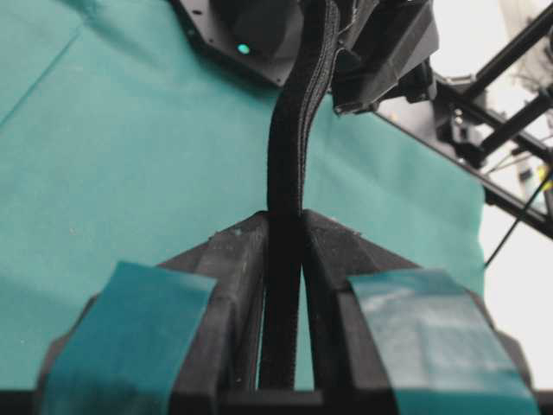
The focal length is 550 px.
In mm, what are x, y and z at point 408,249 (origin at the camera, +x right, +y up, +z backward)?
(150, -50, -593)

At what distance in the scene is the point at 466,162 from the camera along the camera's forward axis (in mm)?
778

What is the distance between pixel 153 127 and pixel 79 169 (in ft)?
0.298

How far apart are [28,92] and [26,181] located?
3.48 inches

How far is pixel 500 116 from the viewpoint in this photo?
2.793ft

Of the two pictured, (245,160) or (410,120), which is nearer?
(245,160)

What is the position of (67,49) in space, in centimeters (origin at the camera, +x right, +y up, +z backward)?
(-18.1, 13.9, -49.5)

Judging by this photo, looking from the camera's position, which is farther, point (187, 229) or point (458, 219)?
point (458, 219)

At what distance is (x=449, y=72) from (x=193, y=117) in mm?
491

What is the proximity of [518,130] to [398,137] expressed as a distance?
193 millimetres

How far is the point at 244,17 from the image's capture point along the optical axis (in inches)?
22.75

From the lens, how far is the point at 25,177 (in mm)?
405

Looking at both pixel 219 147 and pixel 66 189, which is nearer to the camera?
pixel 66 189

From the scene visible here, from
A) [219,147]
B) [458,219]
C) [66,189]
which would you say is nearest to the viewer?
[66,189]

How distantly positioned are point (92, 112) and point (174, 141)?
0.248 ft

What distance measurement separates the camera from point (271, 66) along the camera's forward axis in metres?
0.599

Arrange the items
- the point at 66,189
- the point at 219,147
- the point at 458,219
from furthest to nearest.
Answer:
1. the point at 458,219
2. the point at 219,147
3. the point at 66,189

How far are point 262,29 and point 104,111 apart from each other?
0.198m

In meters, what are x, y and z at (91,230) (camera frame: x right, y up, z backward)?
(-0.132, -0.020, -0.408)

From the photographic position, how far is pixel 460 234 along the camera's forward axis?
2.164 feet

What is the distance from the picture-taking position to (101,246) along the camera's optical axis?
40.5cm

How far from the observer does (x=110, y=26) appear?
531 millimetres

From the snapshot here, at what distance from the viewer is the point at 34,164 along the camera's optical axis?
0.414m
